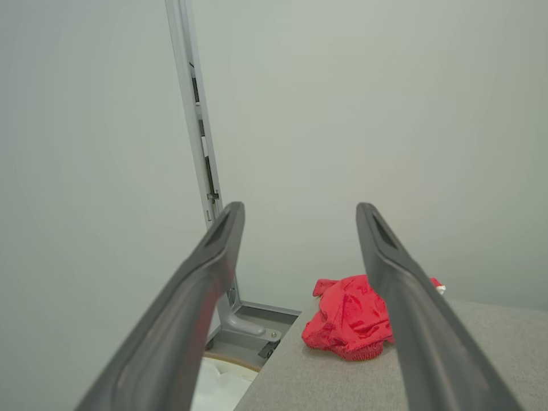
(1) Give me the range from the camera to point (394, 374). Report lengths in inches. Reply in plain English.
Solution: Roughly 13.5 inches.
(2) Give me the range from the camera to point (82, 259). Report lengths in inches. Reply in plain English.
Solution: Roughly 23.0 inches.
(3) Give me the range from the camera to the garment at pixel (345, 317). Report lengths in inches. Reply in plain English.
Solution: Roughly 16.6 inches.
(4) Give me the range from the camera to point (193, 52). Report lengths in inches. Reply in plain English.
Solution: Roughly 31.0 inches.
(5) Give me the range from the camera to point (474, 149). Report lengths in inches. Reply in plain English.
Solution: Roughly 23.3 inches.
